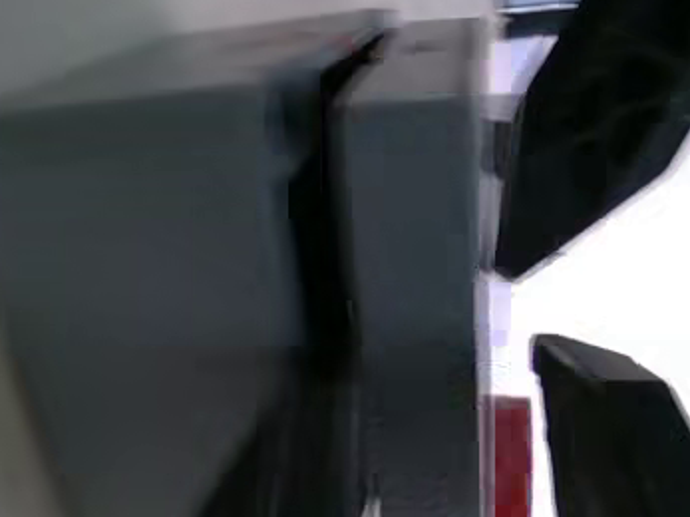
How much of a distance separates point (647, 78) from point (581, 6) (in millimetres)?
15

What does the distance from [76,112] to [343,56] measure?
1.29 inches

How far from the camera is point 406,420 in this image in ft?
0.299

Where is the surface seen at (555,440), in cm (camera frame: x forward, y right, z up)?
(8.4, 2.3, -2.0)

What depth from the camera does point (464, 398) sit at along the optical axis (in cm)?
8.9

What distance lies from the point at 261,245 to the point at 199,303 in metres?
0.011

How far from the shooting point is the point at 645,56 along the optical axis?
12.1 centimetres

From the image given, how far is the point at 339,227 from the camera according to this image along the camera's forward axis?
90mm

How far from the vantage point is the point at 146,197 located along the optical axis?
8.4cm

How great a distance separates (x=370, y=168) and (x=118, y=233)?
0.029 meters

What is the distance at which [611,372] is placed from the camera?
80 millimetres

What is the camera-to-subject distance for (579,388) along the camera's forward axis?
79 millimetres

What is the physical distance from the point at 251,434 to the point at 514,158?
7.2 cm

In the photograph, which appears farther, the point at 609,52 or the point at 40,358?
the point at 609,52

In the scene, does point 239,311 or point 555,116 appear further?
point 555,116

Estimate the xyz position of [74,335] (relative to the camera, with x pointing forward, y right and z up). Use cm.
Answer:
(9.3, -3.3, -0.9)

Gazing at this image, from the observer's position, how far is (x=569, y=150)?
124 mm

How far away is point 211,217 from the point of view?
84 millimetres

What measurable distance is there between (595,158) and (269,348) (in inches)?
2.53

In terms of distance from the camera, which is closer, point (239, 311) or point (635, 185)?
point (239, 311)

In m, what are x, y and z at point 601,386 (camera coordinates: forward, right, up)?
(0.076, 0.025, -0.013)
